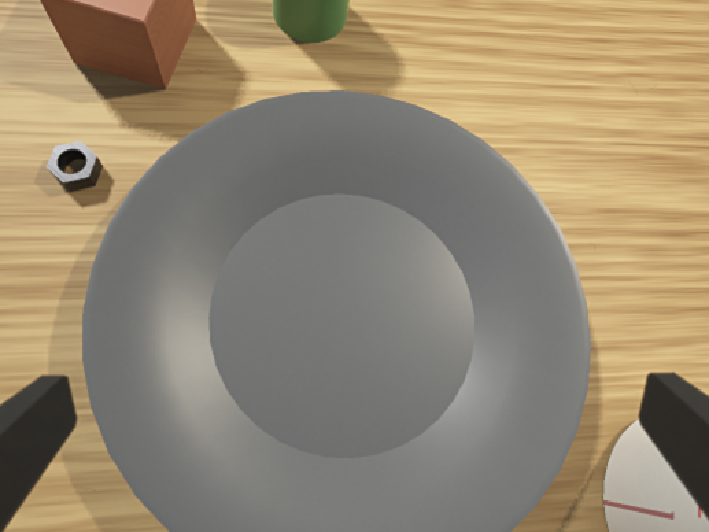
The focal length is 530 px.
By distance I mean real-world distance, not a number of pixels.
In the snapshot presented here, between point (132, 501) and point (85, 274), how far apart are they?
83mm

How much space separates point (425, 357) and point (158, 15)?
16.4 cm

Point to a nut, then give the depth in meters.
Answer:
(70, 155), 0.207 meters

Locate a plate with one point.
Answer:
(336, 343)

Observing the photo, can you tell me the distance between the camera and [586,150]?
0.248 meters

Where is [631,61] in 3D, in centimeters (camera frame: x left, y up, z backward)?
(-13.9, 10.3, -26.8)

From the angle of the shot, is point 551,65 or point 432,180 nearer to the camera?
point 432,180

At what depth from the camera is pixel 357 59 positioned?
24.5cm

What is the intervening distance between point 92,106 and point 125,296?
9.0cm

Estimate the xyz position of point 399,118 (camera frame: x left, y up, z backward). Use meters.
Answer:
(-0.019, 0.061, -0.218)

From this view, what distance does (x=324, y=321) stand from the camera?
202 mm

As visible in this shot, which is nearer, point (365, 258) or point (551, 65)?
point (365, 258)

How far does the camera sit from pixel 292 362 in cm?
19.6

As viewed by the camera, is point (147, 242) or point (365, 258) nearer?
point (147, 242)

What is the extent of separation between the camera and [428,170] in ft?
0.719

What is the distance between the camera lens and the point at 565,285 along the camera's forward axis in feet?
0.674

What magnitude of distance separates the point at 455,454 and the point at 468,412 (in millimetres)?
16

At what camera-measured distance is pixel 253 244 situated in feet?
0.679

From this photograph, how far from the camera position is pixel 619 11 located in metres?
0.277

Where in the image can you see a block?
(121, 3)
